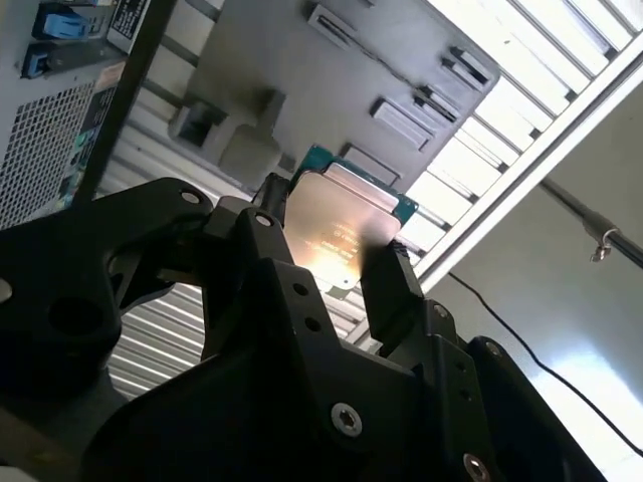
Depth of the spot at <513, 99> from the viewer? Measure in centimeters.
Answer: 35.0 cm
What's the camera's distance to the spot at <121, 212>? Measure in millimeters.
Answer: 87 mm
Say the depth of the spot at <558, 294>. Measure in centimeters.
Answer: 153.1 cm
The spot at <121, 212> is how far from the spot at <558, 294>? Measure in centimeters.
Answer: 175.0 cm
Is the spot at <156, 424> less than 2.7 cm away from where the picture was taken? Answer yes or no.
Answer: No
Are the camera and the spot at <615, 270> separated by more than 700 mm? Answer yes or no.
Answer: Yes
